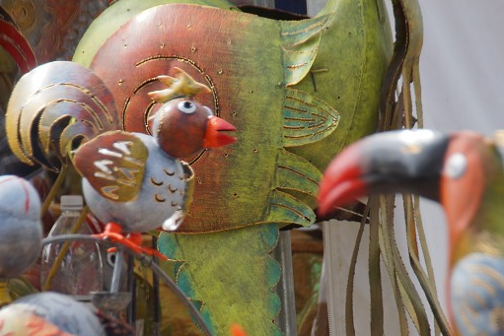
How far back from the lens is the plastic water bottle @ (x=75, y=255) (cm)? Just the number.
204.7
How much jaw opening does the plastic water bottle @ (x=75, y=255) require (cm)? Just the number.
7.5
